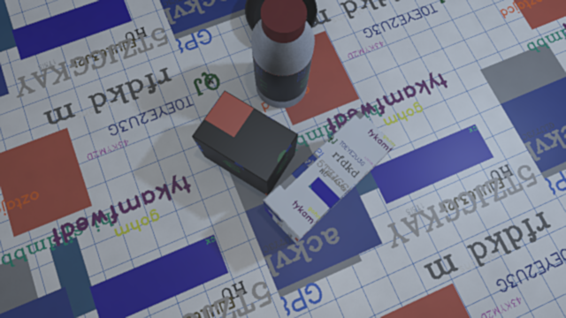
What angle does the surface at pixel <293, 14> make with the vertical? 90 degrees
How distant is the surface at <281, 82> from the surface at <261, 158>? 6.4 centimeters
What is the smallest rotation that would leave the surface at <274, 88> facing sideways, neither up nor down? 0 degrees
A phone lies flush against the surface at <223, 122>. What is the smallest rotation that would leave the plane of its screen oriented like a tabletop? 0 degrees
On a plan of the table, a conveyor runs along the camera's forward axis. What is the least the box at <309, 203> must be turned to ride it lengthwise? 42 degrees
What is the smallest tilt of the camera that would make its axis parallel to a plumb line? 15 degrees
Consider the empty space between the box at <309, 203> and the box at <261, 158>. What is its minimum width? 0.7 centimeters
